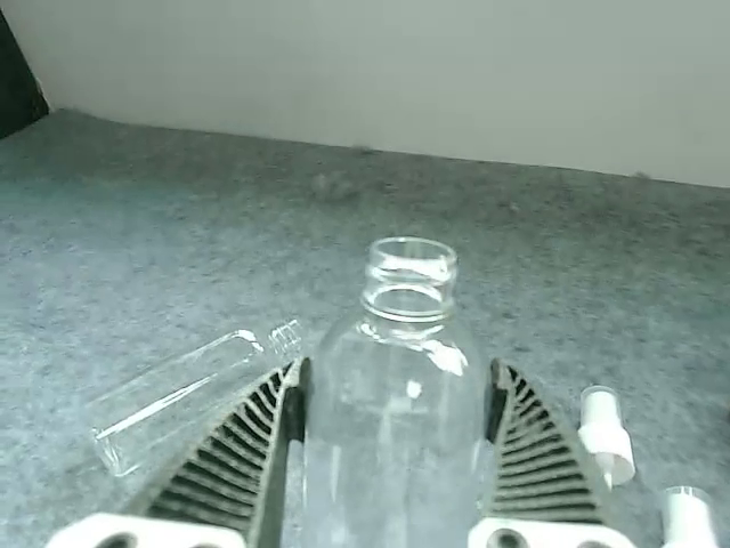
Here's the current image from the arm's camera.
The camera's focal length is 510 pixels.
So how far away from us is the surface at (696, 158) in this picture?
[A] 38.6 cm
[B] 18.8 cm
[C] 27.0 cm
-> A
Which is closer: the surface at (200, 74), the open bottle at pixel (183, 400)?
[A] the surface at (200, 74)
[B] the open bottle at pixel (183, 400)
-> B
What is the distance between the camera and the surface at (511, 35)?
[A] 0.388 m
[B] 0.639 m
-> A
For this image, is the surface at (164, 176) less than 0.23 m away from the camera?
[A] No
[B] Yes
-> A
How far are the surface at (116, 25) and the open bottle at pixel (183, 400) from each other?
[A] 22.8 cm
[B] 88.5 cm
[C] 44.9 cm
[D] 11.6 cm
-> C
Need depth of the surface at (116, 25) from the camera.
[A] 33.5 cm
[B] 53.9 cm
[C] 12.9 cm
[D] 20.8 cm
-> B
